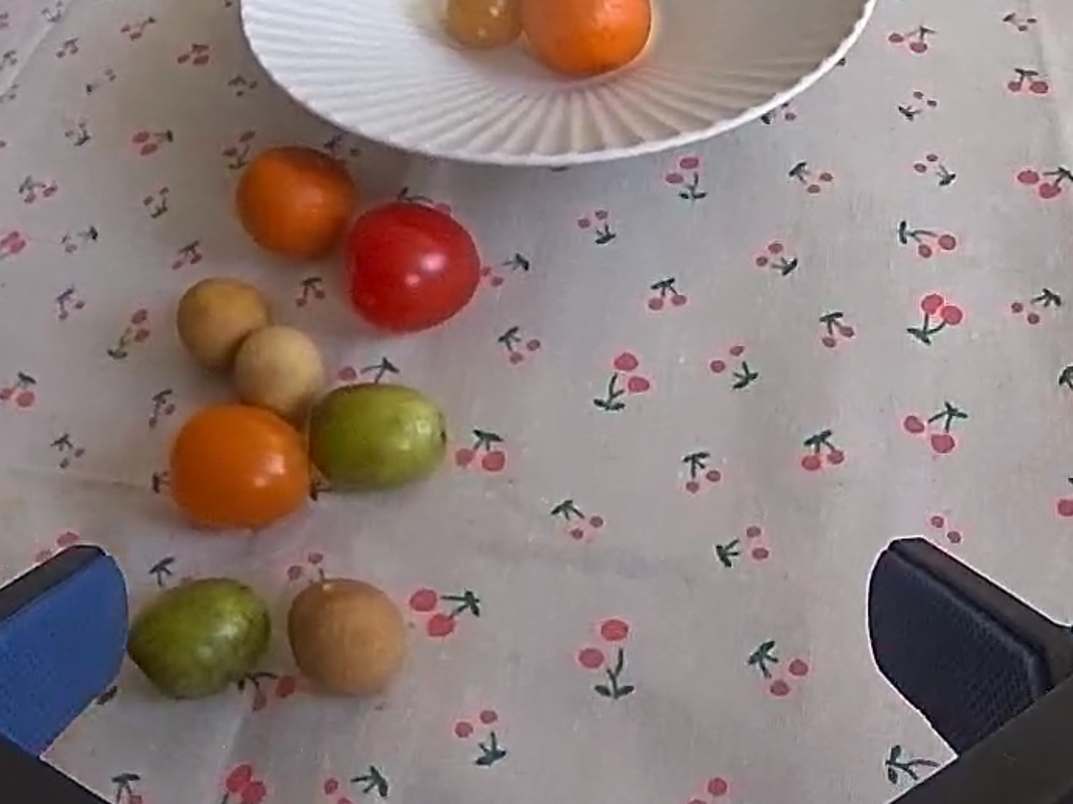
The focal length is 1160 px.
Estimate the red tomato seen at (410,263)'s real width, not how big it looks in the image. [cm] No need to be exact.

Around 4 centimeters across.

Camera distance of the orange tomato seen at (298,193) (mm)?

Approximately 343 millimeters.

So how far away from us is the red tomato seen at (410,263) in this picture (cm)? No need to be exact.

Close to 32 centimeters.

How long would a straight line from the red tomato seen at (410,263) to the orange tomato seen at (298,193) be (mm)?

I get 47 millimeters.

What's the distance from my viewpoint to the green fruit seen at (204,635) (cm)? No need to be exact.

About 26 centimeters from the camera.

